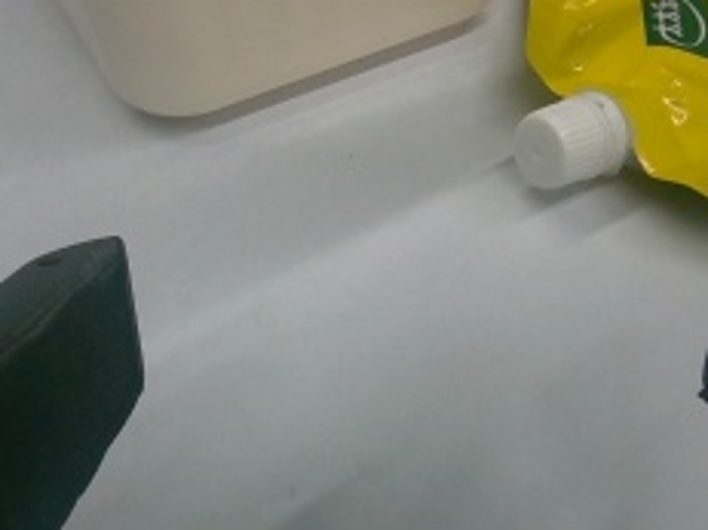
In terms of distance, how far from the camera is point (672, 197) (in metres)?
0.175

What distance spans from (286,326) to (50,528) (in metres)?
0.083

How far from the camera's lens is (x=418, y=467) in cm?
12.8

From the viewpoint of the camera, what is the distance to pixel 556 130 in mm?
158

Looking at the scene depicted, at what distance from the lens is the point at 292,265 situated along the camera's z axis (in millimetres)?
163

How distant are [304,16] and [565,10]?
8.5 centimetres

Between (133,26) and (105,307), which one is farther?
(133,26)

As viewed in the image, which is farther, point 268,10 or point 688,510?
point 268,10

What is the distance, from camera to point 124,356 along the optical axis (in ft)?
0.292

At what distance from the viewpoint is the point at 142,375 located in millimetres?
95

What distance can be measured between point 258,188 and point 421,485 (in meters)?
0.092

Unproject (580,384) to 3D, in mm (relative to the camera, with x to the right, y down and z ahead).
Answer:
(49, 26, 139)

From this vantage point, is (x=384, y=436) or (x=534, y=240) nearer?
(x=384, y=436)

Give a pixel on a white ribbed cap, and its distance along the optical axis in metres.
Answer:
(565, 142), 0.158 metres

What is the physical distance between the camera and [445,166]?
0.606ft

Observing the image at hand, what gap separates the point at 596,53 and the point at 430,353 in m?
0.107

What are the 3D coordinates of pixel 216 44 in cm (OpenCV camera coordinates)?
(-3.5, -5.7, 17.5)

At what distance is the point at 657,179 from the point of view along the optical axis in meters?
0.162
